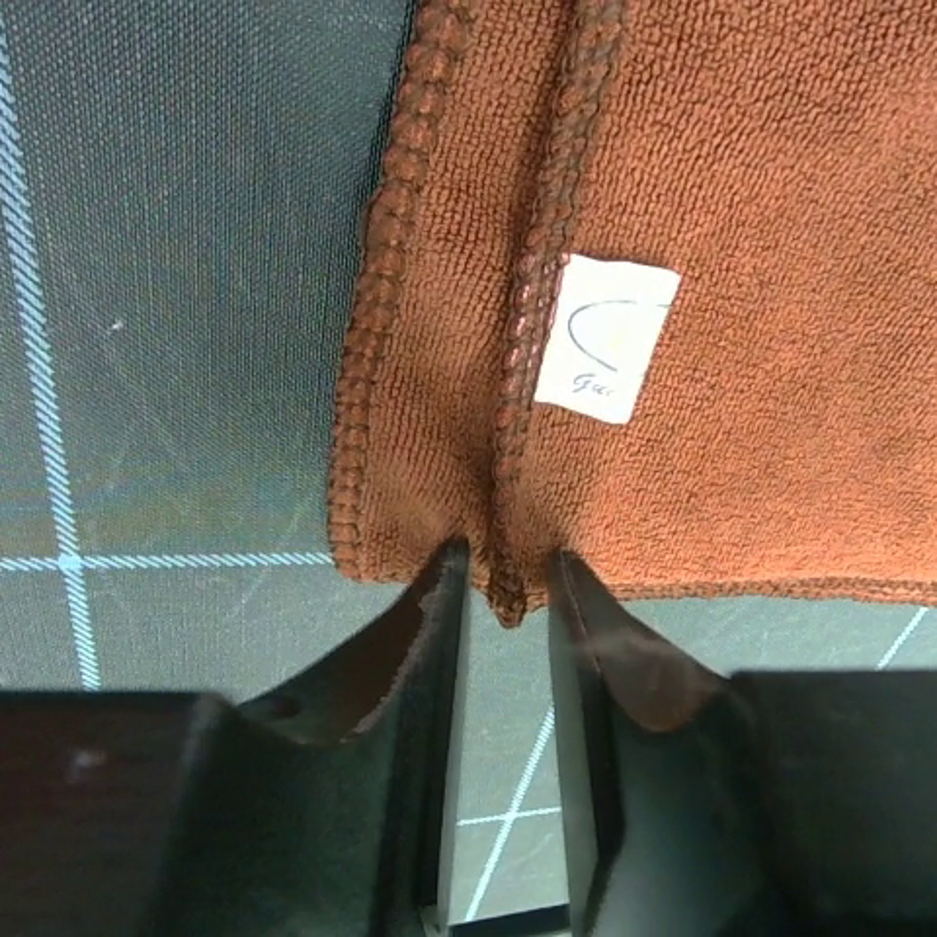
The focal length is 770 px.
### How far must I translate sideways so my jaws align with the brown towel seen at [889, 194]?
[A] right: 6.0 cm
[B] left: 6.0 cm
A

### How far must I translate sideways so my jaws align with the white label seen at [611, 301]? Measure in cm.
Right: 1.7 cm.

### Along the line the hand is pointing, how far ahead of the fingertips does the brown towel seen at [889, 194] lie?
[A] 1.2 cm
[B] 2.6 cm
B

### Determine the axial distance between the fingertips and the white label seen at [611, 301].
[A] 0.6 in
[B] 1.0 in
A

